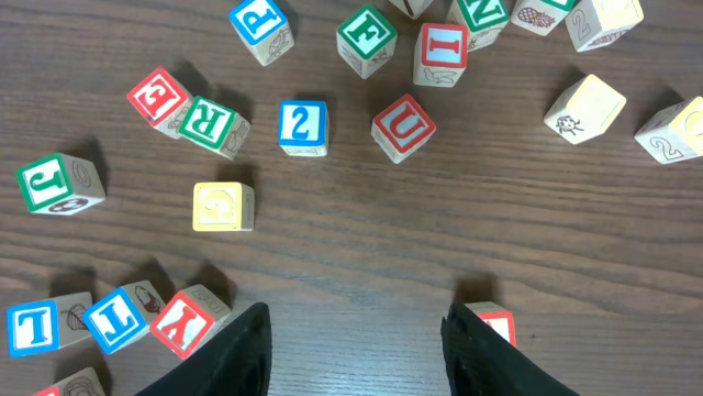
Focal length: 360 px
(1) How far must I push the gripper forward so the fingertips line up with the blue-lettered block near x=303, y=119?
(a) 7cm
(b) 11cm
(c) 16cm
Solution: c
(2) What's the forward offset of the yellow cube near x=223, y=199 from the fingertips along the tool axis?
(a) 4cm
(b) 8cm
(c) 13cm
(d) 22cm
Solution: c
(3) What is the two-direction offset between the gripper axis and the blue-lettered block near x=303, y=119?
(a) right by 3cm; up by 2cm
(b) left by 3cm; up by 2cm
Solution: b
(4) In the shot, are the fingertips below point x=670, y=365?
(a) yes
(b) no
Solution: b
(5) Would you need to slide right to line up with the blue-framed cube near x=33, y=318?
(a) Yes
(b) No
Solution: b
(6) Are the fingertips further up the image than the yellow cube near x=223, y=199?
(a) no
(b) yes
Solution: a
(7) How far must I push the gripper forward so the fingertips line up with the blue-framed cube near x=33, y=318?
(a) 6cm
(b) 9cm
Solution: b
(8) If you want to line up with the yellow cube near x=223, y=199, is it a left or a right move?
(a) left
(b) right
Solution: a
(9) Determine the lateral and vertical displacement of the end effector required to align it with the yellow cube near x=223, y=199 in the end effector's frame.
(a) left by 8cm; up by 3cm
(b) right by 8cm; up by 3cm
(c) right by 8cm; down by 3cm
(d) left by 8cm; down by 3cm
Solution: d
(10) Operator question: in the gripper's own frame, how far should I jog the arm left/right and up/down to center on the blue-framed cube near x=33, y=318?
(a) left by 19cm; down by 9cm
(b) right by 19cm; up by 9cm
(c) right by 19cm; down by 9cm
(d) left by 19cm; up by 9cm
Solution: a
